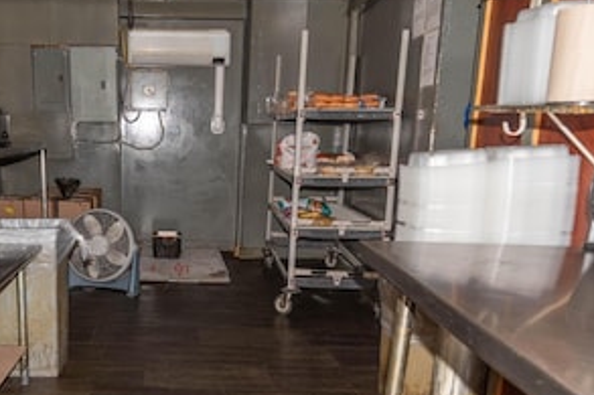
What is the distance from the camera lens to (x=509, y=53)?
6.69 feet

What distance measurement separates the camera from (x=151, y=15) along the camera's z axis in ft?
18.1

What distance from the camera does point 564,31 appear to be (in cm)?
165

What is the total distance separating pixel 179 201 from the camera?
18.9 feet

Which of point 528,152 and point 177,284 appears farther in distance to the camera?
point 177,284

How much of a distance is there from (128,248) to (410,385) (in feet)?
6.77

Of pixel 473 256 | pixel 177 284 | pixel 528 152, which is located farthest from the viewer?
pixel 177 284

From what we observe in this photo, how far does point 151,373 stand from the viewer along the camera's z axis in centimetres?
291

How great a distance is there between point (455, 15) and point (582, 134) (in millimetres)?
1725

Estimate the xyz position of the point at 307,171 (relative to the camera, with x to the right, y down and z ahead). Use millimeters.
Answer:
(37, -156, 4189)

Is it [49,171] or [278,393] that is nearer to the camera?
[278,393]

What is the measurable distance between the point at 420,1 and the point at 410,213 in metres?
2.42

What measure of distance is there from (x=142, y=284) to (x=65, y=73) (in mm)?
2068

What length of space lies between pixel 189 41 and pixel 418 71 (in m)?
2.14

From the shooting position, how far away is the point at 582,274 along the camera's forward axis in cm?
144

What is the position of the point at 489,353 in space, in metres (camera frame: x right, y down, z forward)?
(0.26, 0.23, 0.94)

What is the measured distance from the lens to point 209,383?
286 centimetres

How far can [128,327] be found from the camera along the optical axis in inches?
140

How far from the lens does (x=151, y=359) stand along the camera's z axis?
10.2ft

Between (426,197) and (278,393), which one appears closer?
(426,197)

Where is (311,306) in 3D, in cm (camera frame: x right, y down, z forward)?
(8, 75, 430)

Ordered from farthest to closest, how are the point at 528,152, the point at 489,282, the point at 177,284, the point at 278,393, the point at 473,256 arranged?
the point at 177,284 → the point at 278,393 → the point at 528,152 → the point at 473,256 → the point at 489,282

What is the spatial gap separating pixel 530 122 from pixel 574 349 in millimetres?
1698
